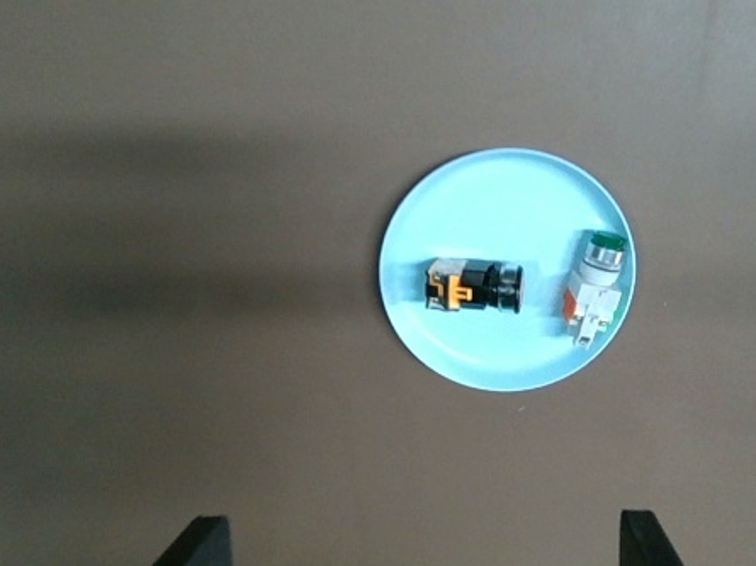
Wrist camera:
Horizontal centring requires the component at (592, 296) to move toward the left.
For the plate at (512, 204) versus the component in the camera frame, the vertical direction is up.
